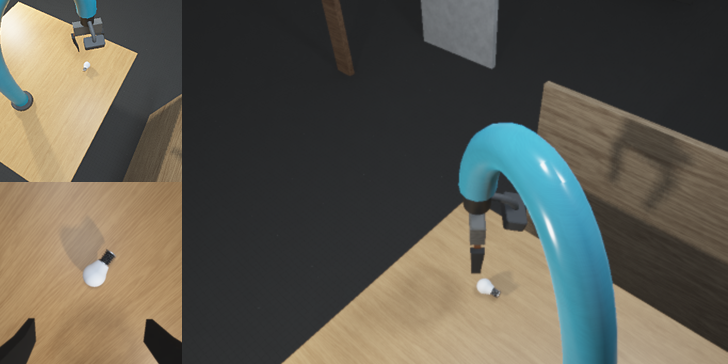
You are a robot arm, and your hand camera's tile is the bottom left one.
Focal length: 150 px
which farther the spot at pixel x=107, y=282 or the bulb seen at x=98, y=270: The spot at pixel x=107, y=282.
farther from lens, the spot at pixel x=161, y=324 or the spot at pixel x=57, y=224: The spot at pixel x=161, y=324.
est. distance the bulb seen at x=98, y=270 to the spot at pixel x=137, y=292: 7.6 cm.
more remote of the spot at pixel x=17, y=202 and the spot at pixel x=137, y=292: The spot at pixel x=137, y=292.
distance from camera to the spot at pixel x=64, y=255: 20.7 cm.
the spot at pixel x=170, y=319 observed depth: 23.8 cm.
